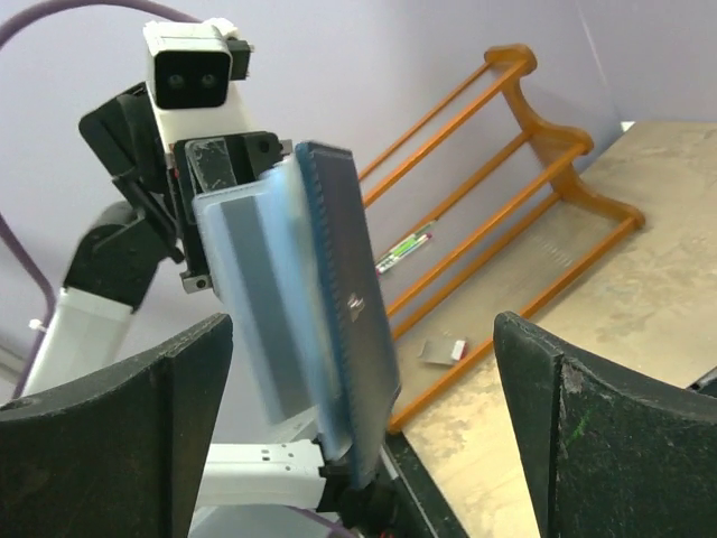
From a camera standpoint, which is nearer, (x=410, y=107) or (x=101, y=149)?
(x=101, y=149)

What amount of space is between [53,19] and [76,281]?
41.1 cm

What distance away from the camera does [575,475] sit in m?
0.093

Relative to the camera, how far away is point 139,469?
0.088 m

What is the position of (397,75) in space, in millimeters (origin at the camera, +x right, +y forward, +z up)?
(48, 676, 307)

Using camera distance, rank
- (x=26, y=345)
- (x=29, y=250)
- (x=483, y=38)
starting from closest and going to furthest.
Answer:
(x=29, y=250) < (x=26, y=345) < (x=483, y=38)

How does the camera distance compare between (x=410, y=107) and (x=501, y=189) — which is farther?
(x=501, y=189)

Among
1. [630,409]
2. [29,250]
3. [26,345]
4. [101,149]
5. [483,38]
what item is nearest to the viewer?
[630,409]

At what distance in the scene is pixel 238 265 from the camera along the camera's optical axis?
14.0 centimetres

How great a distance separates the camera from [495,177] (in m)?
0.746

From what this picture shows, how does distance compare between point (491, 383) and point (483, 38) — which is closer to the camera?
point (491, 383)

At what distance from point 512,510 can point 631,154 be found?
2.071 ft

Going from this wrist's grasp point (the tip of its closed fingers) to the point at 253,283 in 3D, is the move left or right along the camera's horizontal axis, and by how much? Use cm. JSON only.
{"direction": "left", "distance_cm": 3.4}

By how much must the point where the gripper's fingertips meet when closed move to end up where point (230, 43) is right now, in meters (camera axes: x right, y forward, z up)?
(-0.075, 0.096, 0.146)

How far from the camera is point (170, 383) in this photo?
0.102 m

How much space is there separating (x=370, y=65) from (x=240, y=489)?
594mm

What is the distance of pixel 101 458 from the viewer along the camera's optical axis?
0.248 feet

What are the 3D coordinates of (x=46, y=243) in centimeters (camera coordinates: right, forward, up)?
(-43.9, 59.7, 4.3)

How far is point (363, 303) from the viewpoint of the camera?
149 mm

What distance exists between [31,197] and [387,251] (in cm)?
51.0

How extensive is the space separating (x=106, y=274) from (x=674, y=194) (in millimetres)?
746

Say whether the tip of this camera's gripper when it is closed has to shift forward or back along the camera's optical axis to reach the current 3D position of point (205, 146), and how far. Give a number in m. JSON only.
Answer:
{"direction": "forward", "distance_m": 0.098}

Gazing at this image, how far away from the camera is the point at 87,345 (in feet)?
1.112

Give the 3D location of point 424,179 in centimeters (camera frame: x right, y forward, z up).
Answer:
(9.7, 73.4, 15.8)

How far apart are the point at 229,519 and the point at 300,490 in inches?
14.98

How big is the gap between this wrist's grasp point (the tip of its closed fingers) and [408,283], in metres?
0.571

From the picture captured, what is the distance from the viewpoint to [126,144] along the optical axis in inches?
11.86
